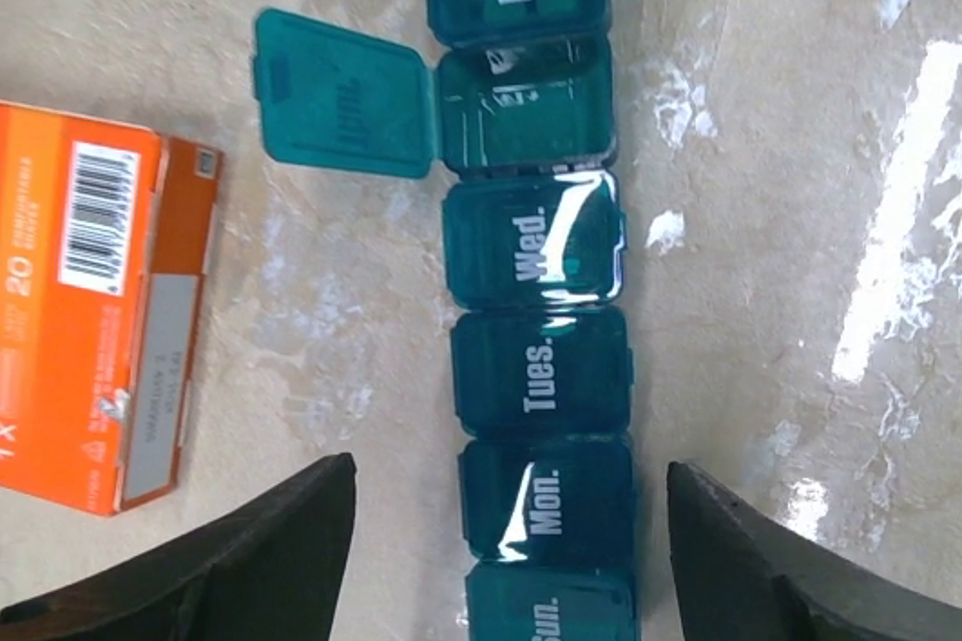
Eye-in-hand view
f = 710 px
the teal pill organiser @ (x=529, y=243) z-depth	15 cm
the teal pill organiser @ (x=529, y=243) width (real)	3 cm
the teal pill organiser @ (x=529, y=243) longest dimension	4 cm
